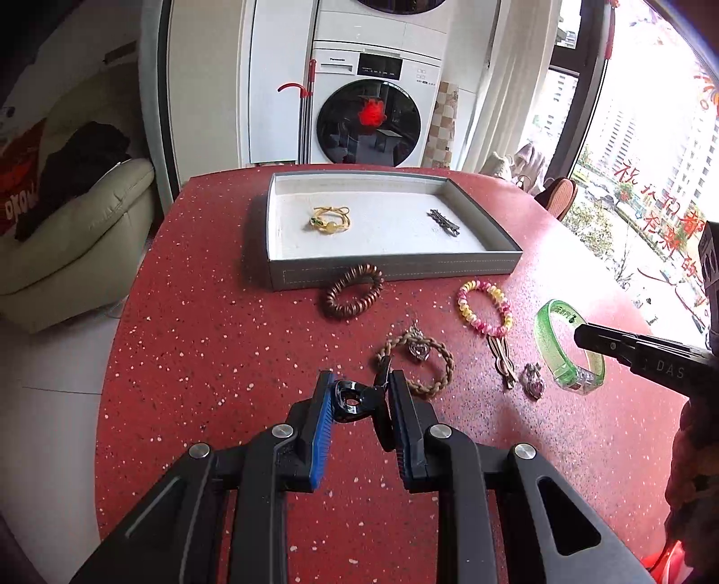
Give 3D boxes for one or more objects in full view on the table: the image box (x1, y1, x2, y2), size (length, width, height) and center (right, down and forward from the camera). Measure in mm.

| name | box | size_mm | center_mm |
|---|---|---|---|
| brown beaded bracelet | [326, 264, 384, 319] | [57, 34, 29] | [-3, 0, 245] |

